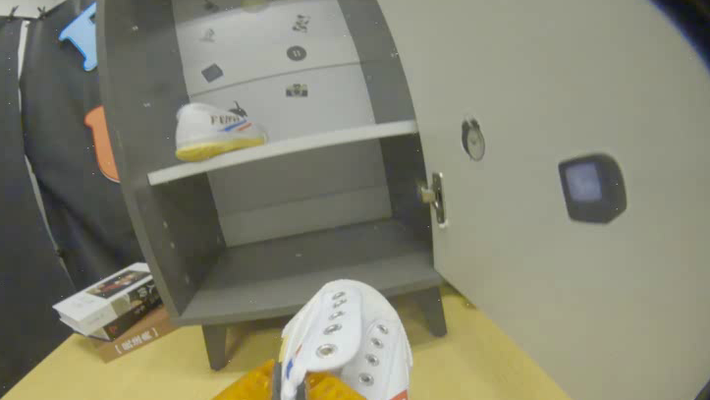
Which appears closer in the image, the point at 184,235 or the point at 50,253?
the point at 184,235

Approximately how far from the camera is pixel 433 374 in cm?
34.7

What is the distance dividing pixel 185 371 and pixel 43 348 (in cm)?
65.2

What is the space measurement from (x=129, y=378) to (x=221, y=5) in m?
0.847

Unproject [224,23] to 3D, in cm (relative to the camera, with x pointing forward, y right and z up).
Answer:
(51.1, -23.3, 43.1)

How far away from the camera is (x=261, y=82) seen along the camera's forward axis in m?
0.553

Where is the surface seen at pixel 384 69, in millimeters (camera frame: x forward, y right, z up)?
(447, 56, 229)

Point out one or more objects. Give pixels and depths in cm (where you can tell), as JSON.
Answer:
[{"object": "white shoe", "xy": [349, 341]}, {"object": "open cabinet", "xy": [154, 76], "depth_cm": 38.5}]

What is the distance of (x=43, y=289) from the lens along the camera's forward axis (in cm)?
55.4

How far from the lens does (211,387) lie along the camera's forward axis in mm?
340

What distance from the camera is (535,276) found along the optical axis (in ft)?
0.664

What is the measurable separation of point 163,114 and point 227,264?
31.0cm

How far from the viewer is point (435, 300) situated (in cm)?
42.3

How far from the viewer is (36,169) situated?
0.612m

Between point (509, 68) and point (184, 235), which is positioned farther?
point (184, 235)

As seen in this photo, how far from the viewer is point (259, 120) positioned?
56.8 centimetres

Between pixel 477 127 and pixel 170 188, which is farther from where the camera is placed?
pixel 170 188

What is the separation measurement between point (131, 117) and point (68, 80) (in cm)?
75.9
